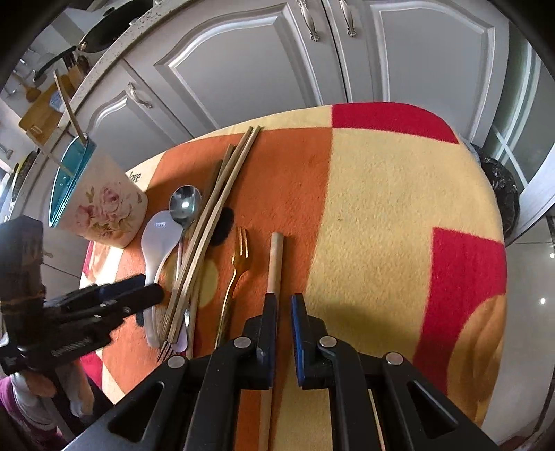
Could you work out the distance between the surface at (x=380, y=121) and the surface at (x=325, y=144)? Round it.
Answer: ~0.06 m
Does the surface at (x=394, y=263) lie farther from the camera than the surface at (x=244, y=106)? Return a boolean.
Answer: false
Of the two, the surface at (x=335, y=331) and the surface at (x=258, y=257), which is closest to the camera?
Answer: the surface at (x=335, y=331)
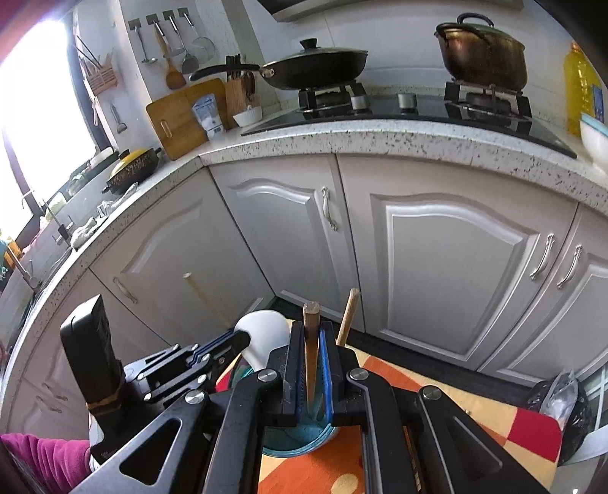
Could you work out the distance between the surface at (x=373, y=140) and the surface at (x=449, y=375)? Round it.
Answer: ~0.75 m
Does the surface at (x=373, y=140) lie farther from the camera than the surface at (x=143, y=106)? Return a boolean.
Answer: false
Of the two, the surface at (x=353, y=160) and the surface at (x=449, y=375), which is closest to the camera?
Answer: the surface at (x=353, y=160)
